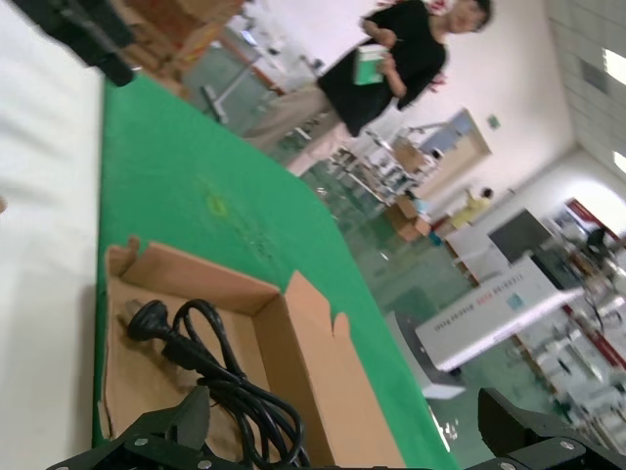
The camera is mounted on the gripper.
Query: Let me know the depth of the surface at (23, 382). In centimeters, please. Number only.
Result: 25.3
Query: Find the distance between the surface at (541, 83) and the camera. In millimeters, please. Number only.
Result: 5553
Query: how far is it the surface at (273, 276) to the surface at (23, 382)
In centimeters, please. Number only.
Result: 35.6
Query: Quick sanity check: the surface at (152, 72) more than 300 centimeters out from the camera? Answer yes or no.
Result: No
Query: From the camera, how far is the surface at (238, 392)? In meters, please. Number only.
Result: 0.312
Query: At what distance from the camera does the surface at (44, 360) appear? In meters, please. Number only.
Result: 0.271
